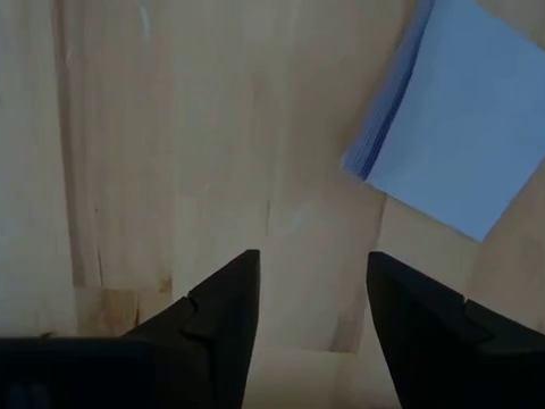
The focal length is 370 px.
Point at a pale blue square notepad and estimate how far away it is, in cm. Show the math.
Location: (474, 130)
Endpoints: (409, 204), (515, 32)
Apparent size = sqrt((515 - 409)^2 + (204 - 32)^2) = 202 px
Physical size ≈ 7.8 cm
Distance = focal length * physical size / apparent size = 370 * 7.8 / 202 = 14.3 cm
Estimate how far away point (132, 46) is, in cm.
14.1
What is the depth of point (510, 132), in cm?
15.2
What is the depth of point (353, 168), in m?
0.15
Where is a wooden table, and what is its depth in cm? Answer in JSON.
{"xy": [147, 148], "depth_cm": 15.3}
